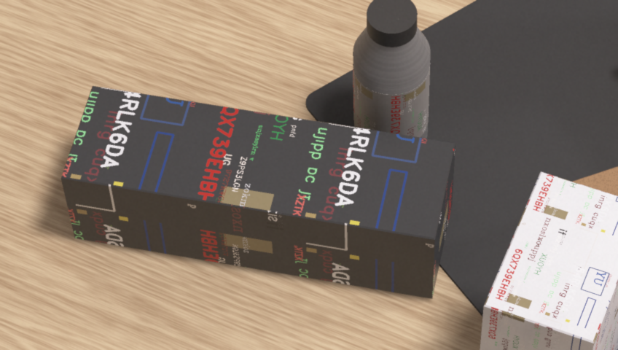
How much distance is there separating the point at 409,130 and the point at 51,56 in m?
0.252

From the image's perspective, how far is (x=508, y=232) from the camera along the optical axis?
123.8cm

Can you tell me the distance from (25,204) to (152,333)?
0.127 m

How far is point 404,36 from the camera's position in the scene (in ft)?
3.874

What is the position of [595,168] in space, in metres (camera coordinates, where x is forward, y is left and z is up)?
(1.263, -0.180, 0.004)

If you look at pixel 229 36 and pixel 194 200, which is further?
pixel 229 36

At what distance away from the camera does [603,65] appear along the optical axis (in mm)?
1308

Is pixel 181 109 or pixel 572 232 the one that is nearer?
pixel 572 232

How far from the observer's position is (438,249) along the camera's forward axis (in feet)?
3.923

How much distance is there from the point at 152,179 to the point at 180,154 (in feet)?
0.079

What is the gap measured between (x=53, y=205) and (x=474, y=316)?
27.4 cm

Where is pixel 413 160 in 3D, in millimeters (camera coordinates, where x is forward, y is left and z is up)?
(1188, -62, 9)

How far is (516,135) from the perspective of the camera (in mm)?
1279

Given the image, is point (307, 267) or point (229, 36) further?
point (229, 36)

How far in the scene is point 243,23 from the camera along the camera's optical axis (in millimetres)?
1340

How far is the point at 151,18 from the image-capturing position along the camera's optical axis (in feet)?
4.411

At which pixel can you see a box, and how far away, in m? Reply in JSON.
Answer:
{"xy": [260, 190], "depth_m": 1.179}

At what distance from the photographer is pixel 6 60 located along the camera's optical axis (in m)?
1.328
